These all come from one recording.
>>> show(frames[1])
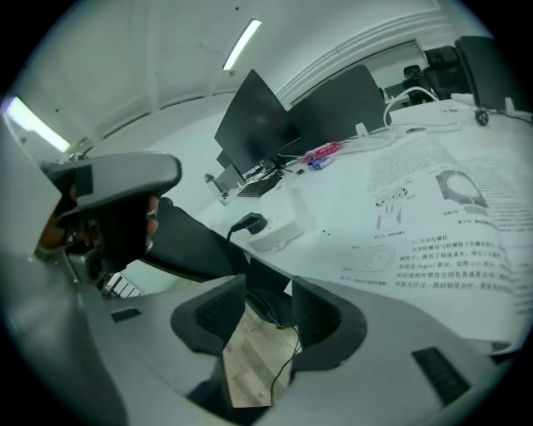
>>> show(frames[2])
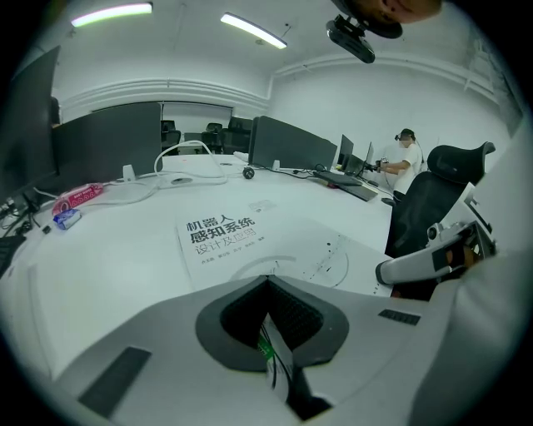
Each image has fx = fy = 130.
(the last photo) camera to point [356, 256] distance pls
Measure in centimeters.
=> about 17.3 cm
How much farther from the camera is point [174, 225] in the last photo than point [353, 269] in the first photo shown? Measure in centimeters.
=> 7.5 cm
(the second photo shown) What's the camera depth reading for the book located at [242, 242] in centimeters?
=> about 16.0 cm
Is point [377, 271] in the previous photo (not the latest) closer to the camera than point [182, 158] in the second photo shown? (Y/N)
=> Y
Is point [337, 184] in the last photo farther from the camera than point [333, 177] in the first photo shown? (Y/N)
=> Y
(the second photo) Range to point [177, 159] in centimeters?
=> about 64.8 cm
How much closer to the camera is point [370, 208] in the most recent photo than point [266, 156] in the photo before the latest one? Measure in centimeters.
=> 23.7 cm
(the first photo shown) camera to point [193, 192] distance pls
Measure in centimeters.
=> about 229.6 cm
